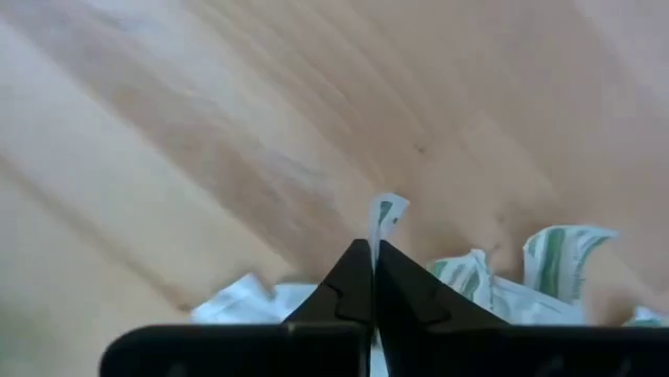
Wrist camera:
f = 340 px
Q: What's the as-the-crow-flies distance from the spot at pixel column 255, row 342 to the white packet @ column 387, row 214? Use a full sentence.
A: From the spot at pixel column 255, row 342 to the white packet @ column 387, row 214 it is 9.4 cm.
Q: depth of the white packet @ column 387, row 214
Use a full sentence.
A: The camera is separated from the white packet @ column 387, row 214 by 12.4 cm.
Q: The spot at pixel column 296, row 253 vs the spot at pixel column 255, row 342: is the first one nearer the camera? Return a boolean.
A: False
Q: Can you tell how far the spot at pixel column 188, row 50 is from the camera? Use a full sentence.
A: Looking through the camera, the spot at pixel column 188, row 50 is about 11.2 cm away.
